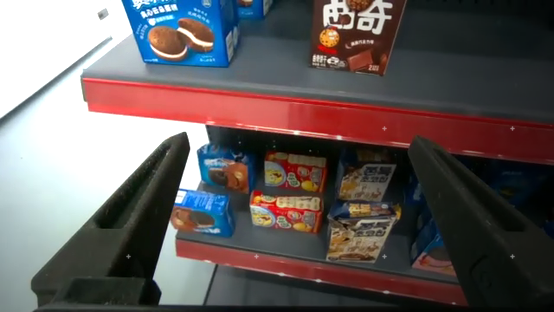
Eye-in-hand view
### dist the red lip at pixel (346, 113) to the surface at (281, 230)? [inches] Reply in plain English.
It's about 15.3 inches.

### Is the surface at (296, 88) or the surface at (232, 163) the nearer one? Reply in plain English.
The surface at (296, 88) sits closer.

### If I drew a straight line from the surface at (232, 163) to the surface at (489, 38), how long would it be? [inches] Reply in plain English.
Close to 19.8 inches.

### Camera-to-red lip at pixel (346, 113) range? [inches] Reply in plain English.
11.7 inches.

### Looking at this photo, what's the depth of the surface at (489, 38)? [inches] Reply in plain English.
It's roughly 15.4 inches from the lens.

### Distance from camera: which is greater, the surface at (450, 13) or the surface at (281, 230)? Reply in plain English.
The surface at (281, 230) is deeper.

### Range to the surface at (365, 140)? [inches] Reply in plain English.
Its depth is about 12.0 inches.

